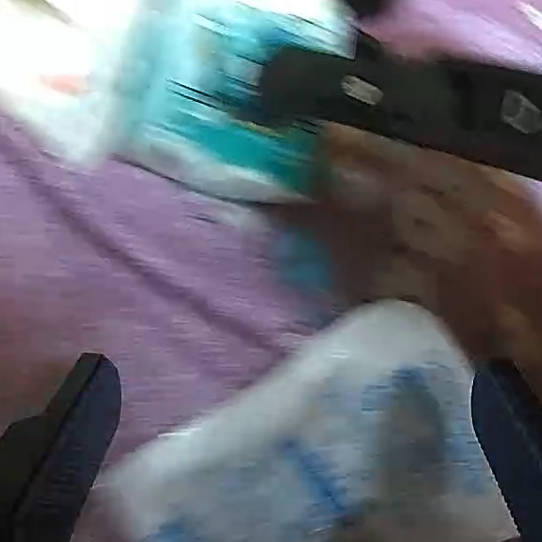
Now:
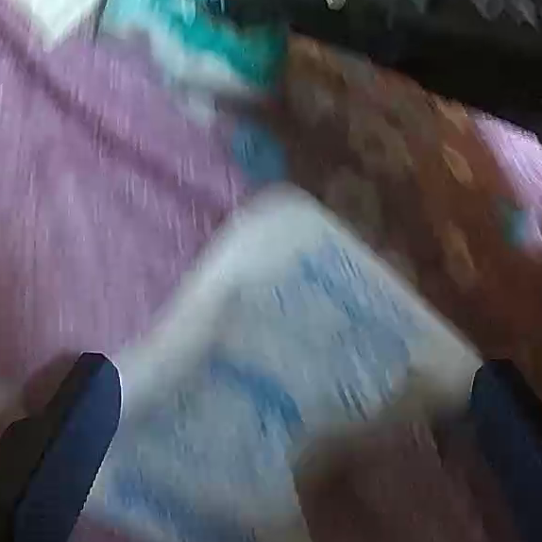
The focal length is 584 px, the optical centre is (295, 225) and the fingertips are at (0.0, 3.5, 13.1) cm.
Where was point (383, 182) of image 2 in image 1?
[437, 272]
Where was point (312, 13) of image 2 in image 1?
[345, 107]
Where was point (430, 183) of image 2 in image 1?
[482, 261]
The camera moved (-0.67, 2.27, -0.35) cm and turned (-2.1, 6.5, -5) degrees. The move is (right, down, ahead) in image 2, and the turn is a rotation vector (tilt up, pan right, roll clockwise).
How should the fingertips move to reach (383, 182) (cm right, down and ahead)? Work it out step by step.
In image 1: (437, 272)
Lens distortion: small
Without the rotation = (437, 272) rotated by (2.1, -6.5, 5) degrees = (365, 259)
Disparity in y = 259 − 182 = 77 px
Pixels from centre = 259 − 225 = 34 px
Depth = (focal length × move down − pixels from centre × move ahead) ÷ disparity = (584 × 2.27 − 34 × (-0.35)) ÷ 77 = (1325.68 − (-11.9)) ÷ 77 = 1337.58 ÷ 77 = 17.4 cm
Right of the camera = (x − centre x) × depth ÷ focal length = (383 − 295) × 17.4 ÷ 584 = 2.6 cm
Down from the camera = (y − centre y) × depth ÷ focal length = (182 − 225) × 17.4 ÷ 584 = -1.3 cm
Offset = (right, down, depth) − fingertips = (2.6, -1.3, 17.4) − (0.0, 3.5, 13.1) = (2.6, -4.8, 4.3) cm
Between the fingers? no
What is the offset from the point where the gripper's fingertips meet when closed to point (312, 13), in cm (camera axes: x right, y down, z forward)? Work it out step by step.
In image 1: (345, 107)
Lens distortion: too large to triangulate
Depth by eye ≈ 14.5 cm
Right of the camera ≈ 0.4 cm
Down from the camera ≈ -5.5 cm
Offset = (right, down, depth) − fingertips = (0.4, -5.5, 14.5) − (0.0, 3.5, 13.1) = (0.4, -9.0, 1.4) cm
Between the fingers? no
